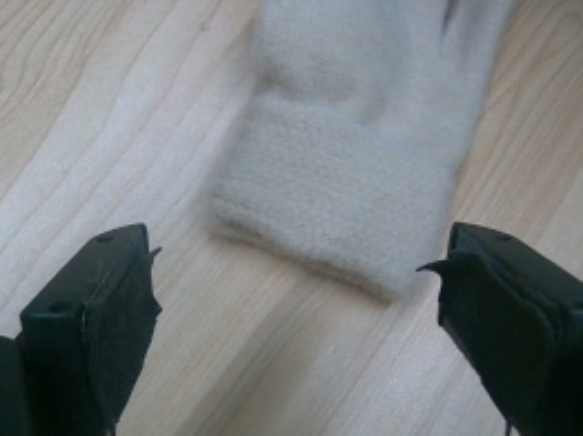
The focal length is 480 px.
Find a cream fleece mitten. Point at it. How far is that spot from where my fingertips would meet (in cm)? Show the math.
Where the fingertips would meet: pixel (288, 246), depth ≈ 10.8 cm
Cream fleece mitten: pixel (334, 181), depth ≈ 15.6 cm
Ahead = object depth - fingertip depth = 15.6 - 10.8 = 4.8 cm
Right of the fingertips ≈ 1.7 cm
Down from the fingertips ≈ -2.3 cm
Distance = √(ahead² + right² + down²) = √(4.8² + 1.7² + (-2.3)²) = 5.6 cm
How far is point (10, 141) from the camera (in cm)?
16.7
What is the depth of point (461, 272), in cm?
9.7
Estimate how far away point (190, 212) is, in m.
0.167
